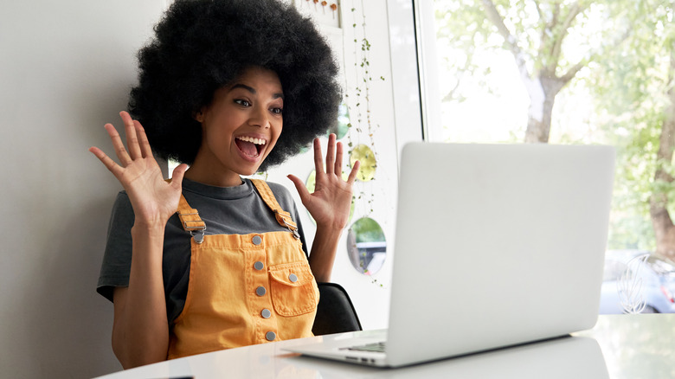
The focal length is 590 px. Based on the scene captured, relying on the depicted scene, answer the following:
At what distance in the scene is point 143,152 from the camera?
1324 millimetres

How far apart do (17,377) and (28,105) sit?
57 cm

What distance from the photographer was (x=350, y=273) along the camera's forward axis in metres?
2.53

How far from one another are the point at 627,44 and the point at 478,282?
265 cm

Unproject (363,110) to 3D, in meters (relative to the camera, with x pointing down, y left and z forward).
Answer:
(-0.36, -0.12, 2.65)

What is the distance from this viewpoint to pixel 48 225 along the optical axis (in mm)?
1288

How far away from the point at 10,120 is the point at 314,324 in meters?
0.87

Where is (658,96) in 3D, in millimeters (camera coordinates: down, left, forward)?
(-457, -1575, 2900)

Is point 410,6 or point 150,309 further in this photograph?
point 410,6

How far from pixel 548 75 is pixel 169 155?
2142 mm

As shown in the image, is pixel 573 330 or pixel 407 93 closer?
pixel 573 330

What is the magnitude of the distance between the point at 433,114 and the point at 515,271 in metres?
2.42

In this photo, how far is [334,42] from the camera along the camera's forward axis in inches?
100

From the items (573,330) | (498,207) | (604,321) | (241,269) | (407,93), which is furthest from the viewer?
(407,93)

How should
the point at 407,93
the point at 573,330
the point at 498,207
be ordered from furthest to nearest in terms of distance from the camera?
the point at 407,93 → the point at 573,330 → the point at 498,207

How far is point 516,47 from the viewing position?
3096 mm

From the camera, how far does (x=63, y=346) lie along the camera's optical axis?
50.8 inches

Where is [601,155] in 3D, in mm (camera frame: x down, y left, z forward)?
(-48, -373, 833)

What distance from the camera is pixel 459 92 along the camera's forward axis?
319cm

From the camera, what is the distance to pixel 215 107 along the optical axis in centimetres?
158

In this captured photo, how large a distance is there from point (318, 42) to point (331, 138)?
0.30 m

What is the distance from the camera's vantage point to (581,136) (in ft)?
9.79
